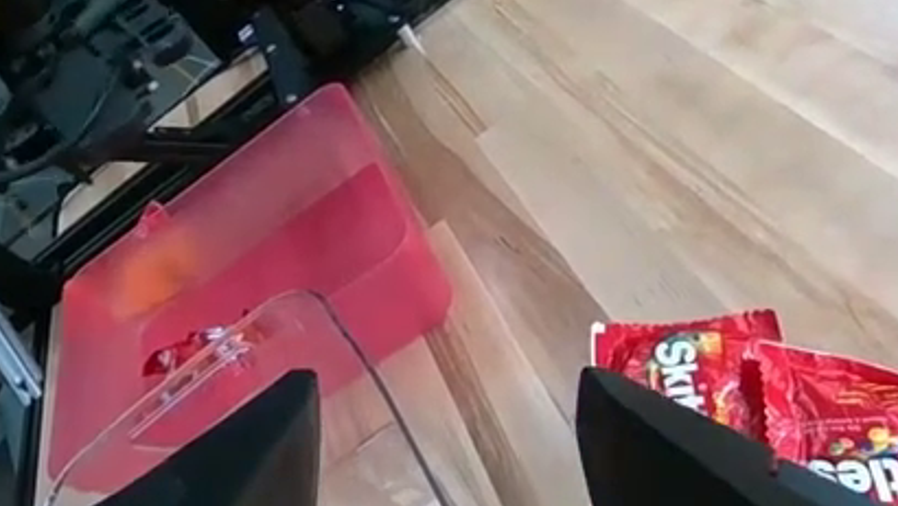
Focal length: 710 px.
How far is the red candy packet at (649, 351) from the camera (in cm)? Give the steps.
True size ≈ 5.9 cm
Edges: (591, 339), (741, 370)
Size in pixels = √((741 - 591)² + (370 - 339)²) = 153 px
Distance from the camera = focal length · true size / size in pixels = 710 · 5.9 / 153 = 27.4 cm
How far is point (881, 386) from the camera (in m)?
0.244
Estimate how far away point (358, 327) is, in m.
0.362
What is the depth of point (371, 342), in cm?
37.6
